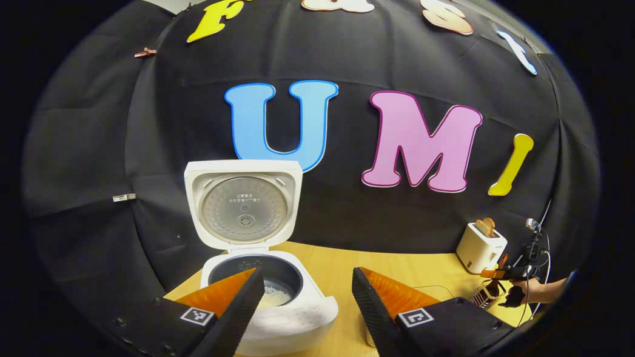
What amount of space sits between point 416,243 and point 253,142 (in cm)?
70.4

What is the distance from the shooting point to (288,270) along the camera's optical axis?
41.0 centimetres

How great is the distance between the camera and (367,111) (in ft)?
1.600

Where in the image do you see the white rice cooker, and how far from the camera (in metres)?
(281,319), 0.220 metres

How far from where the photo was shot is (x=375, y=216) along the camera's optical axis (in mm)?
609

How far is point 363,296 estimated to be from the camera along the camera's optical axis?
0.108 metres

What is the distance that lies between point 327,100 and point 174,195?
705 mm

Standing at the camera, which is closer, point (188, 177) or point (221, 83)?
point (188, 177)

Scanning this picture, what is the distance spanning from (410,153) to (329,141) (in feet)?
0.772

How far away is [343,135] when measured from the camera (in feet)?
1.704

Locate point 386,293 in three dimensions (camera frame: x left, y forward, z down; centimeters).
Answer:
(-4.4, 9.7, 8.2)

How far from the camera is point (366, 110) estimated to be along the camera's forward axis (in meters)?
0.487

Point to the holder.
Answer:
(487, 293)

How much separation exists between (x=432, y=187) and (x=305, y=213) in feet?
1.404

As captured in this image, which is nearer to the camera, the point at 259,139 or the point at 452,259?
the point at 259,139

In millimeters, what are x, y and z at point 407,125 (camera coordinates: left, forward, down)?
(-248, 477, -168)

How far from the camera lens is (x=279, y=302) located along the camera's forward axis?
1.223 ft

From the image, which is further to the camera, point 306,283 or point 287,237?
point 287,237

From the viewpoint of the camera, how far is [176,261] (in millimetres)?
624
